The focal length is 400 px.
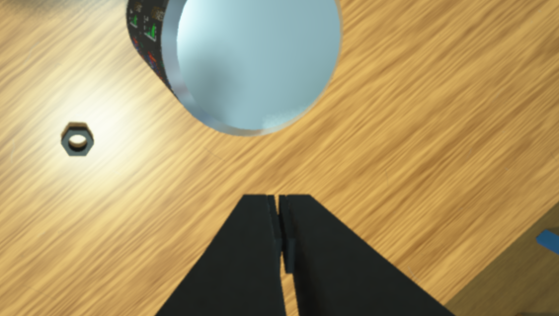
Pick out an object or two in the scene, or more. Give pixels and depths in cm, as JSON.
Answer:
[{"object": "nut", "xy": [74, 149], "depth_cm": 22.5}, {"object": "can", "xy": [240, 32], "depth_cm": 12.5}]

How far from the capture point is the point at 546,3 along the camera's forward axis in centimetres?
35.6

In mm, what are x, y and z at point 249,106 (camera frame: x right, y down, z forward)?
(-11, -18, 136)

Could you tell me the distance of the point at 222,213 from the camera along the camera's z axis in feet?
0.97

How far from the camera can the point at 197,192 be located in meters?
0.28

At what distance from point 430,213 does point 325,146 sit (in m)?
0.15

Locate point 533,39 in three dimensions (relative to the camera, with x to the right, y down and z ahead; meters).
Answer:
(0.217, -0.102, 0.367)

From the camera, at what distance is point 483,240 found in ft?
1.48

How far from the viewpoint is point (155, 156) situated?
255mm

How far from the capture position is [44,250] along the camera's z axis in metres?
0.24

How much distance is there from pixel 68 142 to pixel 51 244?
0.236 ft

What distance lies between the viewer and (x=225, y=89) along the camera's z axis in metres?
0.13

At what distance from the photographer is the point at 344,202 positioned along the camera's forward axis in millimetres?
343
